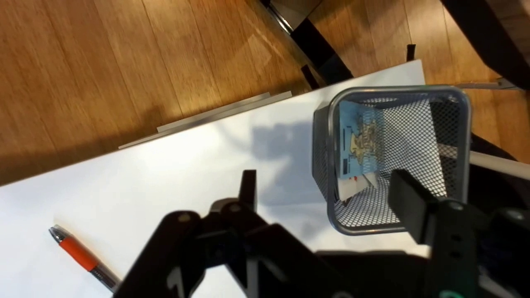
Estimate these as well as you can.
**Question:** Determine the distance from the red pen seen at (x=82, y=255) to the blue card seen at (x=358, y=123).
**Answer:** 28.1 cm.

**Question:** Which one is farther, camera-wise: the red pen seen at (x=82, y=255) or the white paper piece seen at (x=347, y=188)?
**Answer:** The red pen.

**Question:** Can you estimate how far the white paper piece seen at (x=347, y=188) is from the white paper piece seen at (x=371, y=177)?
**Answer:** 4.9 cm.

